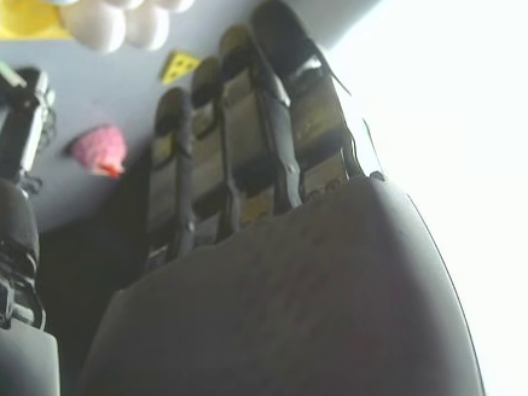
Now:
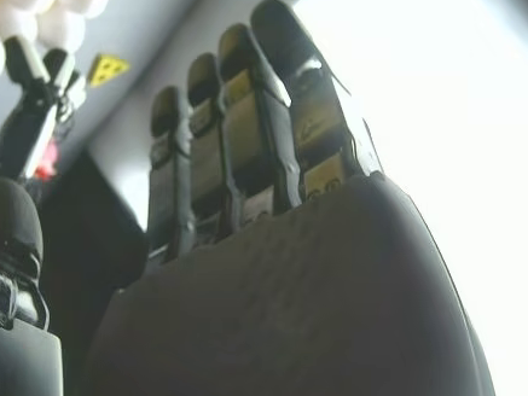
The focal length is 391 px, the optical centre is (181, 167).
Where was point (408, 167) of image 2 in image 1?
[514, 173]
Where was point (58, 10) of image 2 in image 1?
[147, 5]
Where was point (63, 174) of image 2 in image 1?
[128, 170]
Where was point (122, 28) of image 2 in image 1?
[199, 23]
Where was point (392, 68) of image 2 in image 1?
[500, 63]
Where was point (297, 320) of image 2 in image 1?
on the gripper
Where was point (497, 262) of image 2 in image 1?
out of view
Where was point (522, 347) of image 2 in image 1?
out of view
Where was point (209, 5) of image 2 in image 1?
out of view
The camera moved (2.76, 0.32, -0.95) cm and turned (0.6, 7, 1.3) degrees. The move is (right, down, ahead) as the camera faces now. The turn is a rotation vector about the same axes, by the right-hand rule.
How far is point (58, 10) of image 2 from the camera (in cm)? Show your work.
Match in image 1: (147, 5)
Lens distortion: small
With the camera's turn undone = (147, 5) rotated by (-0.6, -7, -1.3) degrees = (95, 8)
Parallax in x = 95 - 58 = 37 px
Pixels from centre = 95 - 181 = -86 px
Depth = (focal length * move right - pixels from centre * move ahead) / parallax = (391 * 2.76 - (-86) * (-0.95)) / 37 = (1079.16 - 81.7) / 37 = 997.46 / 37 = 27.0 cm
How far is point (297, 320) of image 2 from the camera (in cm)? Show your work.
Match in image 1: it moves with the camera, so can't triangulate
Depth ≈ 6.0 cm
